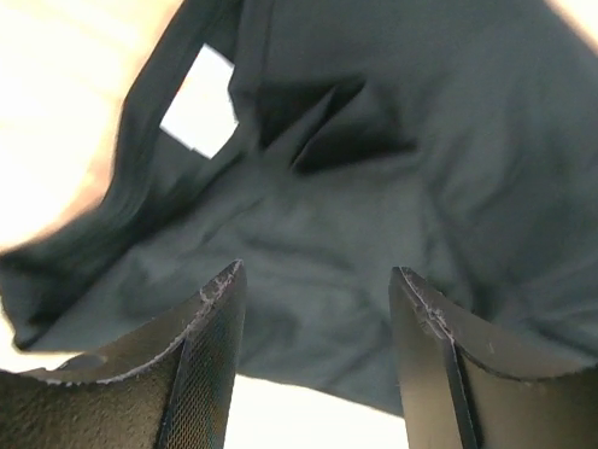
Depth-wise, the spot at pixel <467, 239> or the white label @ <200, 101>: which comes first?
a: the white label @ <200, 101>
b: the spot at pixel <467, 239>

a: the white label @ <200, 101>

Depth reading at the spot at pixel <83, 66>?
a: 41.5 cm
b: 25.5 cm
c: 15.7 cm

c: 15.7 cm

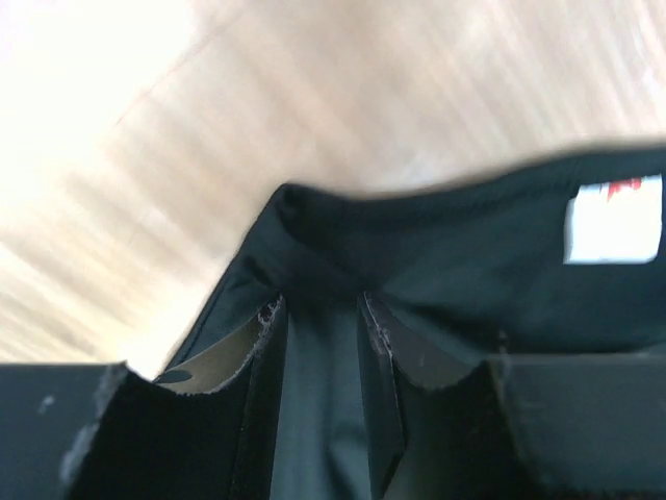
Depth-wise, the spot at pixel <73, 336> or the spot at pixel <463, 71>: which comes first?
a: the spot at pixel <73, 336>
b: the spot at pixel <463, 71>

b: the spot at pixel <463, 71>

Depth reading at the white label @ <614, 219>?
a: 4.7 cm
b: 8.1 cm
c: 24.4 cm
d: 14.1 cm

d: 14.1 cm

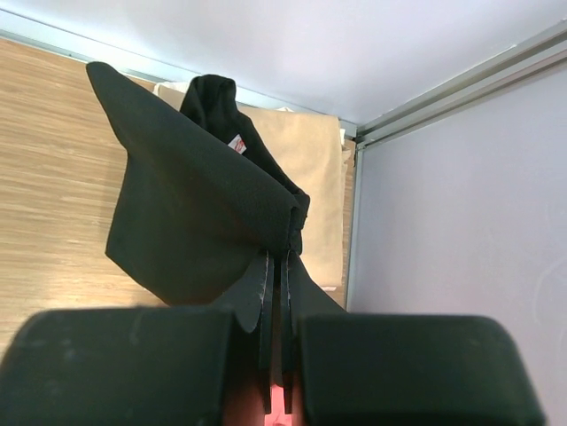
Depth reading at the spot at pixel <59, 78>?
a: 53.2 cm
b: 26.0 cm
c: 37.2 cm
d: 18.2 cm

c: 37.2 cm

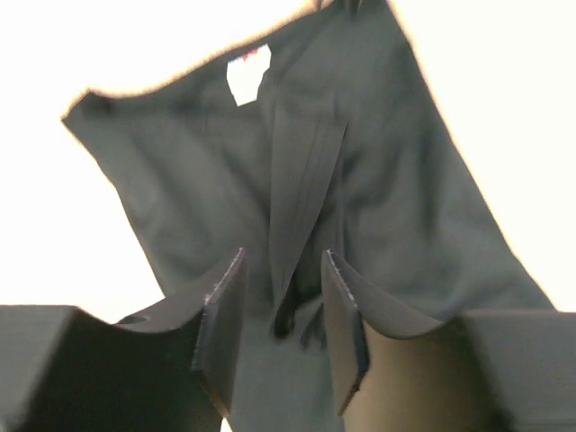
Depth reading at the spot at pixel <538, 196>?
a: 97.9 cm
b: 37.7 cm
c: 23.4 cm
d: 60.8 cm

c: 23.4 cm

